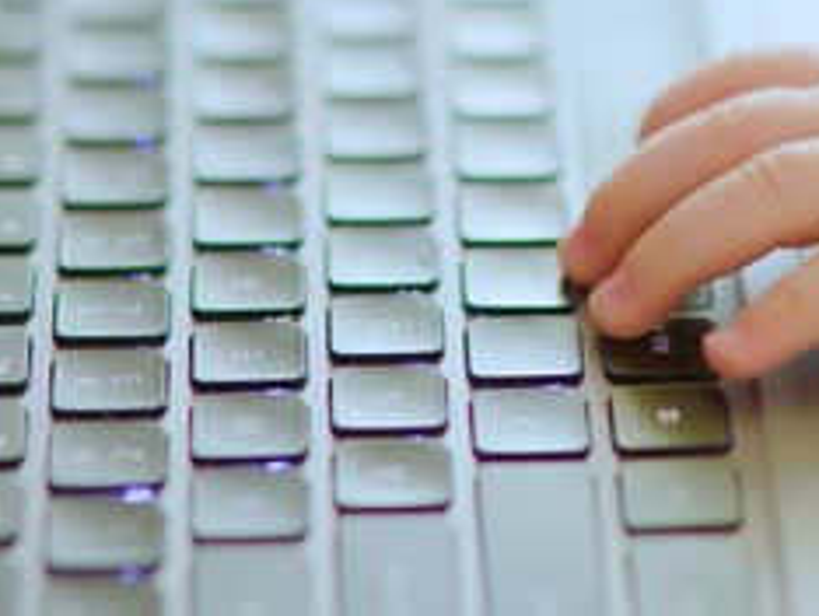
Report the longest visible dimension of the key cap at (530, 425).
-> 0.6 in
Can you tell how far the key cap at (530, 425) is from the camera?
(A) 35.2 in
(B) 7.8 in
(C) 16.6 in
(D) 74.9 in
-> (C)
